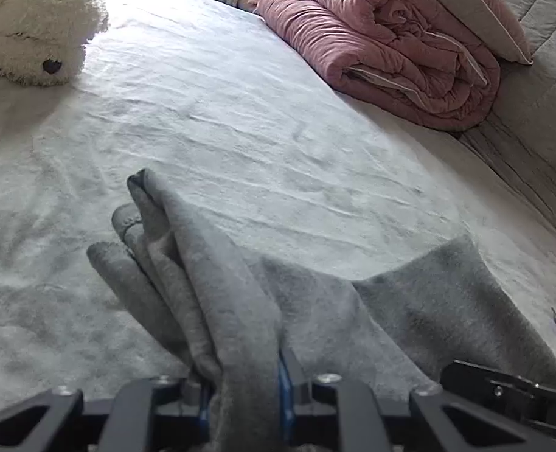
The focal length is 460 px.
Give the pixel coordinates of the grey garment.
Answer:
[420,303]

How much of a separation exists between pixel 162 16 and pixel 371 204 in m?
0.675

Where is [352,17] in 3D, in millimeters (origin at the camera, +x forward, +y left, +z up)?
(984, -181, 489)

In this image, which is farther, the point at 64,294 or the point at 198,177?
the point at 198,177

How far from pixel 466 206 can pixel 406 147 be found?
181mm

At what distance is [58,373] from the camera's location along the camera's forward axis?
190mm

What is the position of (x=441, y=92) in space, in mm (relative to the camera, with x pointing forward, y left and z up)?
(1107, -432, 351)

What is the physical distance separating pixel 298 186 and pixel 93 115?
0.224 m

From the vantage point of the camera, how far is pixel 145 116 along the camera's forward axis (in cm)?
45.2

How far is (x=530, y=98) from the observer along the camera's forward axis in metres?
1.065

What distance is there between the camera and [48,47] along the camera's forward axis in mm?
400

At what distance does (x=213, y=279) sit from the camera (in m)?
0.146

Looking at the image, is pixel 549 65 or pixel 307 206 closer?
pixel 307 206

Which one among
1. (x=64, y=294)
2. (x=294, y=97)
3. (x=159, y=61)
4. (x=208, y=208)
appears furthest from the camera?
(x=294, y=97)

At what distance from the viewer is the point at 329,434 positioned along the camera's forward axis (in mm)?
97

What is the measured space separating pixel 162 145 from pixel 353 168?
0.936 ft

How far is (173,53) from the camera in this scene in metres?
0.682

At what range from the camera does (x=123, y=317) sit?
0.236 m
